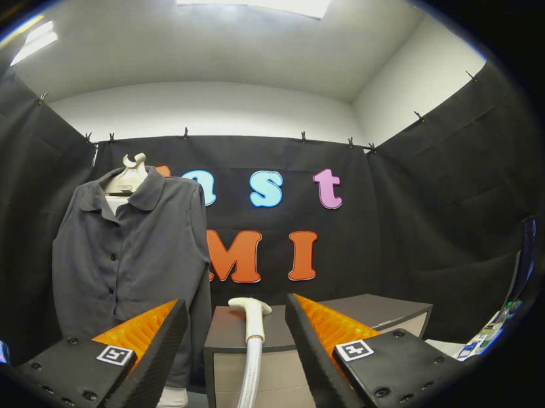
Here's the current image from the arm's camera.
viewer distance to the dark grey button-up shirt @ <125, 257> = 16.4 inches
measured depth of the low cabinet @ <230, 335> = 13.7 inches
farther one between the point at <244, 232> and the point at <248, 105> = The point at <248, 105>
farther from viewpoint the point at <200, 260> vs the point at <220, 238> = The point at <220, 238>
depth of the point at <295, 207> = 50.5 inches
